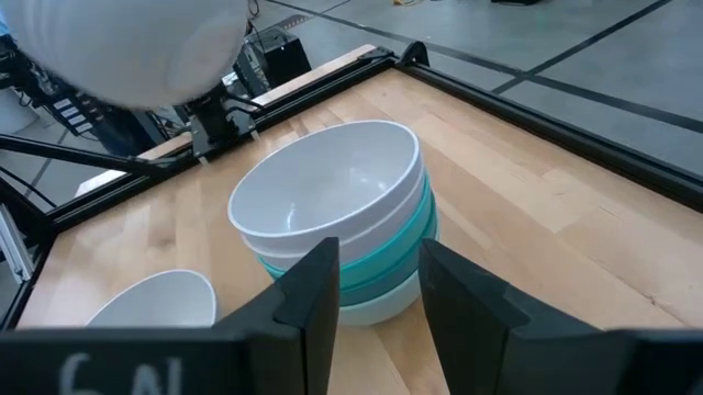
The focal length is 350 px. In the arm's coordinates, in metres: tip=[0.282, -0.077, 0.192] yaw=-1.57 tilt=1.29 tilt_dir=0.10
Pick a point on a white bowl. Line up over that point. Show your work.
White bowl: at (171, 300)
Where the gripper would land: below the picture
Offset right in the picture ≈ -0.252 m
Offset up in the picture ≈ 0.141 m
Picture right, in the arm's axes = (cos(yaw), sin(yaw)) = (cos(-1.57), sin(-1.57)) = (0.001, -1.000)
Picture up, in the arm's axes = (-sin(yaw), cos(yaw)) = (1.000, 0.001)
Move = offset right · picture right + offset up · picture up = -0.252 · (0.001, -1.000) + 0.141 · (1.000, 0.001) = (0.141, 0.252) m
Target = tip + move = (0.282, -0.077) + (0.141, 0.252) = (0.423, 0.175) m
Length of the move = √(0.141² + 0.252²) = 0.289 m
Lined up before the move (within 0.02 m)? 0.289 ≥ 0.02, so no
